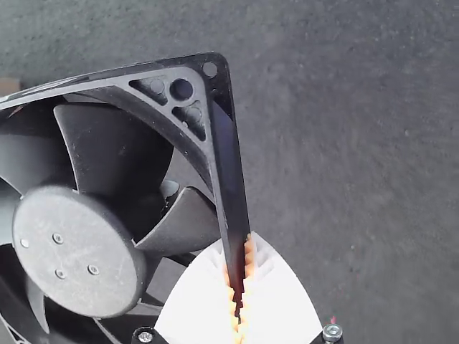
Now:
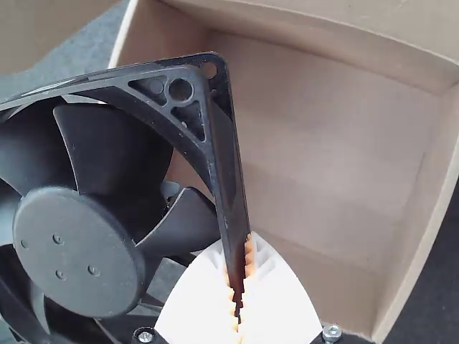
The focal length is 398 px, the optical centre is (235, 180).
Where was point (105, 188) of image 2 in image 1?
moved
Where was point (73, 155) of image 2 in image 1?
moved
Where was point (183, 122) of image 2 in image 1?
moved
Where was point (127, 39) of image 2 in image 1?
out of view
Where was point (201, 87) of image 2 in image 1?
moved
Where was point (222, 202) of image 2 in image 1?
moved
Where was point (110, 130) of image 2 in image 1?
moved
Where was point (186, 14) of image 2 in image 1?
out of view
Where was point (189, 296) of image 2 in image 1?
moved
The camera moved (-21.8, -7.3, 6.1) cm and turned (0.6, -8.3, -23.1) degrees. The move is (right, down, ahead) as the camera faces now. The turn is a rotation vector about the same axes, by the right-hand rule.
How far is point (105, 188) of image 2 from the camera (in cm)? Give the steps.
Match in image 1: it moved, so can't triangulate
Depth ~ 12.5 cm
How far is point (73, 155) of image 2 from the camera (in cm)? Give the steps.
Match in image 1: it moved, so can't triangulate
Depth ~ 11.8 cm
